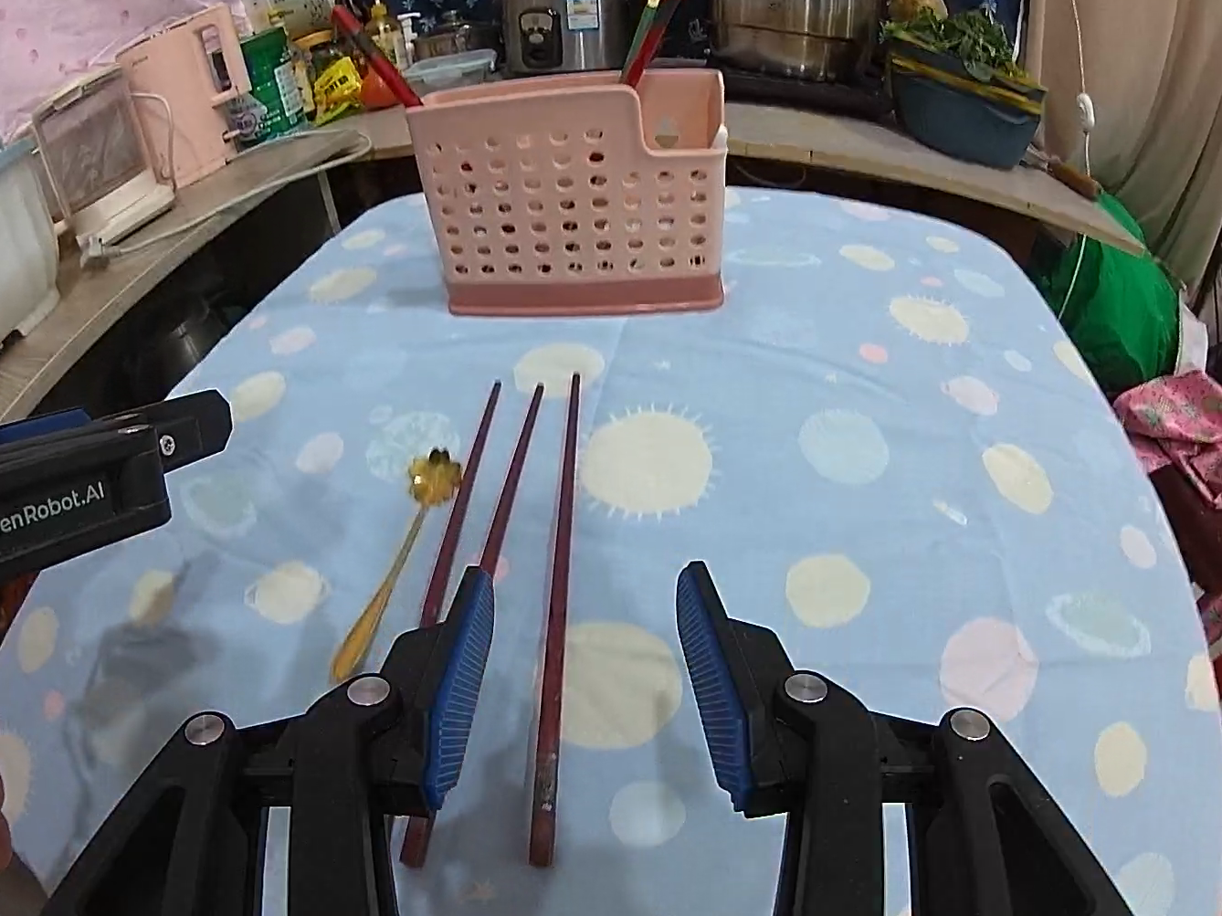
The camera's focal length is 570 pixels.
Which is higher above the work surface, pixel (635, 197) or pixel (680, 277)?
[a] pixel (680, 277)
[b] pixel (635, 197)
b
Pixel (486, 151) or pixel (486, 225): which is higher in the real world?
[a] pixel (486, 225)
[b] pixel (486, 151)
b
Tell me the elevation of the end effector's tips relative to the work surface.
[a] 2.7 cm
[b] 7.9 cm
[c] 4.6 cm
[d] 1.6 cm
b
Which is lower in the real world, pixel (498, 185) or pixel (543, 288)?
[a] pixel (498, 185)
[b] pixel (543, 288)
b
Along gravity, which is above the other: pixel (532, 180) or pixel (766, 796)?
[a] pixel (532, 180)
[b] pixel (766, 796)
b
